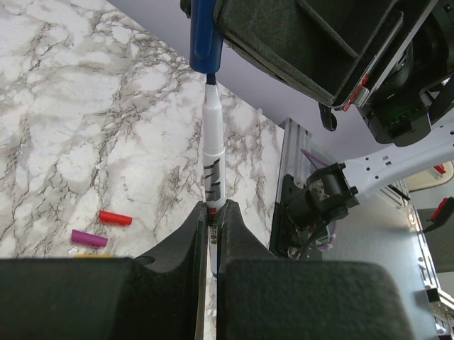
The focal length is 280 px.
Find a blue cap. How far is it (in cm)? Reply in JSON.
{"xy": [206, 35], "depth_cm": 8.6}
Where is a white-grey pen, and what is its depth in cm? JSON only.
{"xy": [213, 149], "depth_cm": 11.5}
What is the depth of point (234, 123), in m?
0.625
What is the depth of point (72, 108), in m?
0.415
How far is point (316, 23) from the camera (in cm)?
11.0
